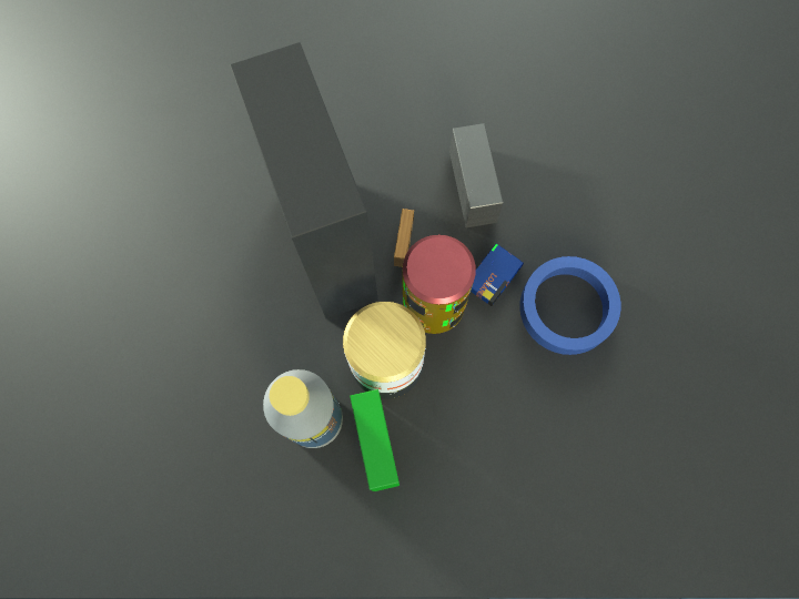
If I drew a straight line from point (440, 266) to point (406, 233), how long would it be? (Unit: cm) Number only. 12.0
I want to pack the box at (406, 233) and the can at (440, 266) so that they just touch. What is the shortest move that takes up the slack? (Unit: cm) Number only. 1.8
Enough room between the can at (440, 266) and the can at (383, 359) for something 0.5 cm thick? yes
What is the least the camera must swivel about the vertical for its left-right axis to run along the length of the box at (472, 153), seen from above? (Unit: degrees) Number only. 80
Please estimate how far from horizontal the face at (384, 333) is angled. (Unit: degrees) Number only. 0
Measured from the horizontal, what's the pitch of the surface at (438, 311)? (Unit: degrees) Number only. 90
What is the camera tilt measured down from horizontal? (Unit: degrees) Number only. 74
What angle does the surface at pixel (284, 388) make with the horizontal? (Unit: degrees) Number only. 0
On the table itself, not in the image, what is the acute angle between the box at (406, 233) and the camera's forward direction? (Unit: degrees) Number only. 10
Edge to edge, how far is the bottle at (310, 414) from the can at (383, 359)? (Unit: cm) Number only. 2.7
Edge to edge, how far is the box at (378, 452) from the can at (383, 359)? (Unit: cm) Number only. 0.7
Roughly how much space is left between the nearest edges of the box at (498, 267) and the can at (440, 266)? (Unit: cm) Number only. 0.5
